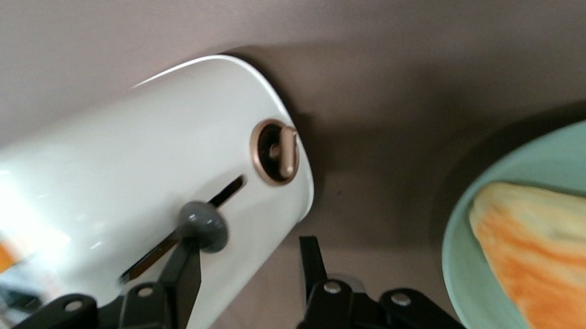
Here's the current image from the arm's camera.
Operator: Along the approach axis only, how far from the fingertips to the copper-ringed round dial at (x=276, y=153)? Give it in meters.
Robot: approx. 0.059m
Operator: What offset, measured in the gripper's frame, separates the fingertips from the grey toaster button at (x=203, y=224)? Give it in meters.
Robot: left 0.020m, up 0.009m, forward 0.001m
Operator: Calculate the end-effector-frame translation, excluding approach, that aligns the gripper with the copper-ringed round dial at (x=276, y=153). Give it in meters.
Robot: right 0.010m, up 0.026m
